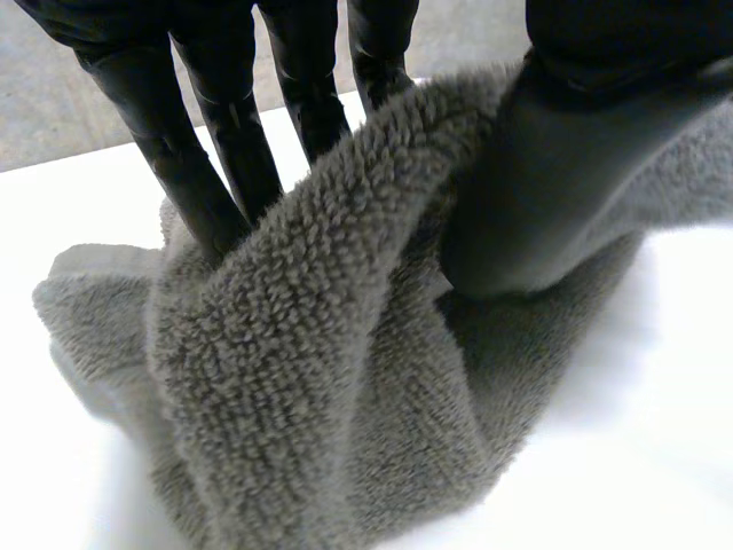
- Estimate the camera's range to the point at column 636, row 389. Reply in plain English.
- Relative to the camera, the point at column 636, row 389 sits at a depth of 23.4 cm.
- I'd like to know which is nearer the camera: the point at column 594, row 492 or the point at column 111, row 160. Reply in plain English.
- Of the point at column 594, row 492 and the point at column 111, row 160, nearest the camera position is the point at column 594, row 492.
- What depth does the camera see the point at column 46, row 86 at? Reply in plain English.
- The z-distance from the camera to the point at column 46, row 86 is 58.2 cm.
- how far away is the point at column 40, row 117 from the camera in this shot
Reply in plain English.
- From the lens, the point at column 40, row 117 is about 58.9 cm away.
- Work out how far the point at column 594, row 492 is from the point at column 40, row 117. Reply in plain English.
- The point at column 594, row 492 and the point at column 40, row 117 sit about 73.0 cm from each other.
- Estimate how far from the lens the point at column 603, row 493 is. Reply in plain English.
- The distance from the camera to the point at column 603, row 493 is 19.8 cm.
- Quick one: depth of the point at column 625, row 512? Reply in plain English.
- From the look of it, the point at column 625, row 512 is 19.1 cm from the camera.
